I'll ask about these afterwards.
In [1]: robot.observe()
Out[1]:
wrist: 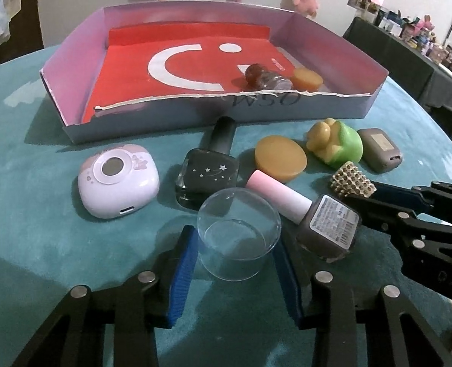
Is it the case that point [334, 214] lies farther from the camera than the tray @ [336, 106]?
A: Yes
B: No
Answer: B
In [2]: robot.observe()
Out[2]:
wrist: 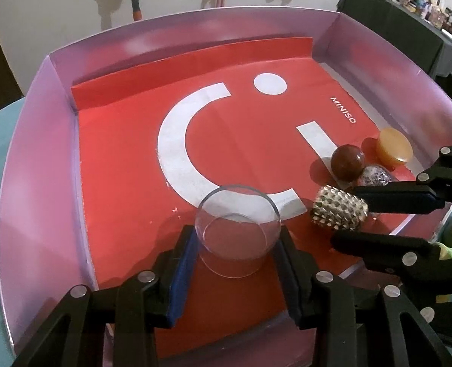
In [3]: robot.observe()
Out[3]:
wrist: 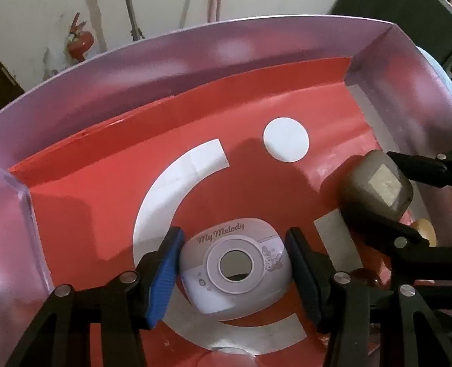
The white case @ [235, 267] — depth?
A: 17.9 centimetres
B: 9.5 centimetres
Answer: B
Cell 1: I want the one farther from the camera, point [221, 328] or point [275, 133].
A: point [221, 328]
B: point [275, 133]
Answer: B
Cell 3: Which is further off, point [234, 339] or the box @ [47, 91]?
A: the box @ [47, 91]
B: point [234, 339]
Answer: B
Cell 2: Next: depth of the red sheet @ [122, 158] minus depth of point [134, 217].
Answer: 2.2 centimetres.
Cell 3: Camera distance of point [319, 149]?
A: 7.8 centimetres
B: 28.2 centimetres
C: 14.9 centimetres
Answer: C
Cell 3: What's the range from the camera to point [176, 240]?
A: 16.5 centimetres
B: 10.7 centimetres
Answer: B
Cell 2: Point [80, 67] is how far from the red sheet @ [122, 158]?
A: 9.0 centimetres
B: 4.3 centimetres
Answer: A
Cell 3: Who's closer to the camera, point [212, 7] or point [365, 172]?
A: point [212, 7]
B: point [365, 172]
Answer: B
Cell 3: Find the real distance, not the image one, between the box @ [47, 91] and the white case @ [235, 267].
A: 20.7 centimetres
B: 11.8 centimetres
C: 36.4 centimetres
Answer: B
